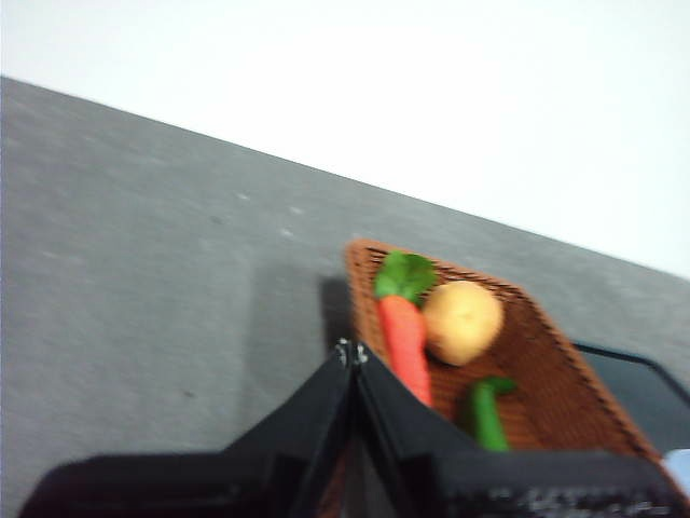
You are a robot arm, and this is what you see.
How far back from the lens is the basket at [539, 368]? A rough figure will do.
about 42 cm
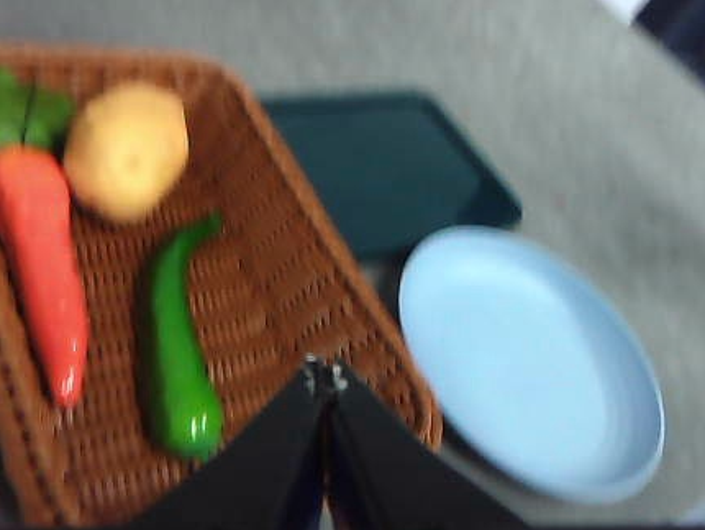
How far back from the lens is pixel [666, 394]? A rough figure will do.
about 56 cm
